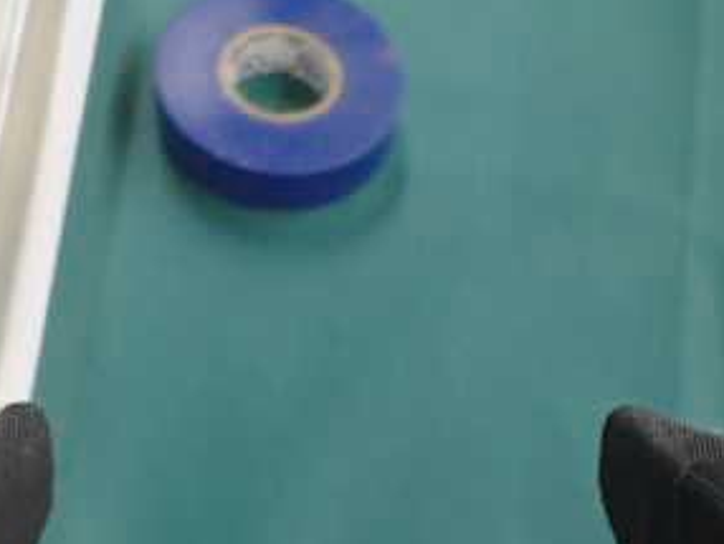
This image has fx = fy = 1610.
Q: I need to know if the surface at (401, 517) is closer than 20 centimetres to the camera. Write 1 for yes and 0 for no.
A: 0
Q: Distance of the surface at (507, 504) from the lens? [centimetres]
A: That's 44.1 centimetres.
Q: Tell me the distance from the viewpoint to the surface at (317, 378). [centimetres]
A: That's 45.4 centimetres.
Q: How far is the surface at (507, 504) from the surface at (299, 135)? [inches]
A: Straight line: 4.9 inches.
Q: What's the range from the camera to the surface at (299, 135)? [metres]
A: That's 0.477 metres.
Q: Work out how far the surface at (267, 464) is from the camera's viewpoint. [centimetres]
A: Approximately 43.7 centimetres.
